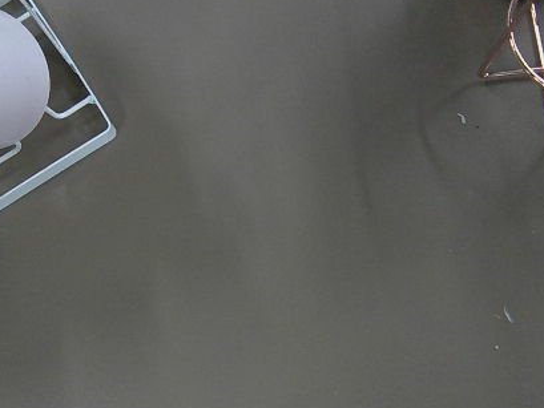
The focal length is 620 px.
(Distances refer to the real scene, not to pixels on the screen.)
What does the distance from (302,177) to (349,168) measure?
0.030 m

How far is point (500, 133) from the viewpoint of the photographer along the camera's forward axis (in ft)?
1.340

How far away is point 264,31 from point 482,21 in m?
0.144

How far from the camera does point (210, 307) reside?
0.386m

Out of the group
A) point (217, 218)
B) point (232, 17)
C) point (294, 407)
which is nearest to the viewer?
point (294, 407)

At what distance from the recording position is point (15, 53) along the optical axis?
296mm

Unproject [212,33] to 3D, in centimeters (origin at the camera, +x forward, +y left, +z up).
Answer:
(42.6, 4.1, 11.5)

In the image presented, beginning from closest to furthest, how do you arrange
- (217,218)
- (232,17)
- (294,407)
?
(294,407), (217,218), (232,17)

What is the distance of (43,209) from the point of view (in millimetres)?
401

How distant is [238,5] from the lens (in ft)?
1.412

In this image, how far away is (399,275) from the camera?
389 mm

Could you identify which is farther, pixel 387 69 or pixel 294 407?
pixel 387 69

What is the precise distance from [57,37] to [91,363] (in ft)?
0.733

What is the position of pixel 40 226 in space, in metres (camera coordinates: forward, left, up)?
(0.399, 0.152, -0.015)

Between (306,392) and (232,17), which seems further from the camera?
(232,17)

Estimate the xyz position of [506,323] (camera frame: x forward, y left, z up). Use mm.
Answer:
(382, -142, -73)

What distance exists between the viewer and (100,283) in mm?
390

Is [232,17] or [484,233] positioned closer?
[484,233]

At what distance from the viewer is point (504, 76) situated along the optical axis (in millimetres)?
414

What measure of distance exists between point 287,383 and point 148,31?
253 millimetres

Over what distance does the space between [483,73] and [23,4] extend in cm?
31.5

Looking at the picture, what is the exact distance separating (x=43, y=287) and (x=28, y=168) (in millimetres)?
81

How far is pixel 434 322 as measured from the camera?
0.383 m
